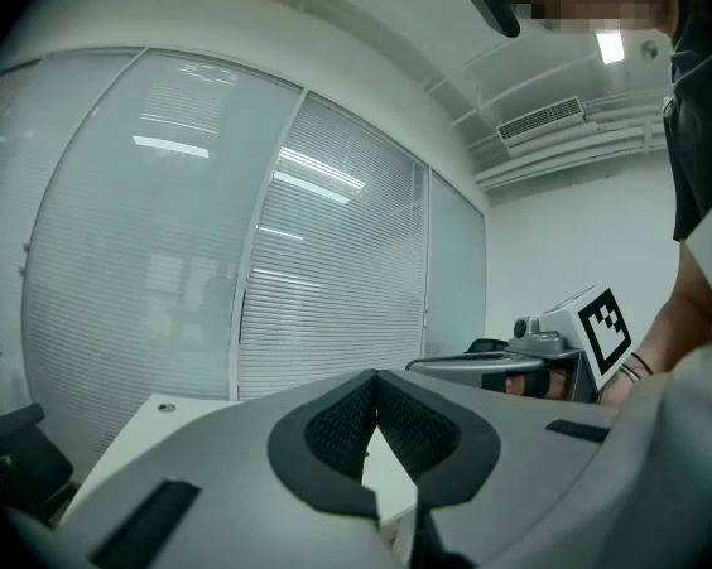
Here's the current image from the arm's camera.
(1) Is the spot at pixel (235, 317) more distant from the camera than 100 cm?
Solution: No
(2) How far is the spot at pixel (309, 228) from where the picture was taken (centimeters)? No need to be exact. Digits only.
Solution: 80
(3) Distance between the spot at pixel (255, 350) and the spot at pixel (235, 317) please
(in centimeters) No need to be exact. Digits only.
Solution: 15
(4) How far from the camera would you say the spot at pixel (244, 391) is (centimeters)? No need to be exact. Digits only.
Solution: 64
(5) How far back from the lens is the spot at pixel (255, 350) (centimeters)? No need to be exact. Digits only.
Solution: 68
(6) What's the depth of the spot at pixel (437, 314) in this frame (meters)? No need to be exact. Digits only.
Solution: 1.22
